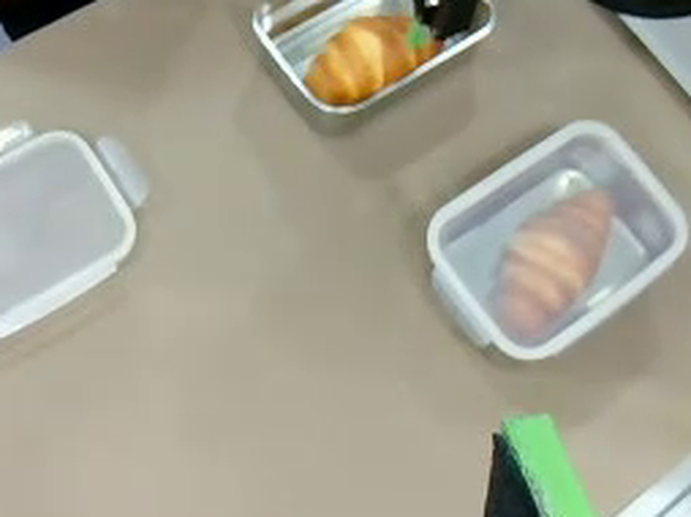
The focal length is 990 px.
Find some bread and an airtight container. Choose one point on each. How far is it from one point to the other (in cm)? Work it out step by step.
Bread: at (360, 55), depth ≈ 78.5 cm
Airtight container: at (559, 240), depth ≈ 73.7 cm
Gap in the image plane ≈ 21.1 cm
Depth gap = 78.5 - 73.7 = 4.8 cm
Distance = √(gap in the image plane² + depth gap²) = √(21.1² + 4.8²) = 21.6 cm
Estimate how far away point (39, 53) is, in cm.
84.7
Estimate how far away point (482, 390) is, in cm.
71.4
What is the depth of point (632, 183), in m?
0.732
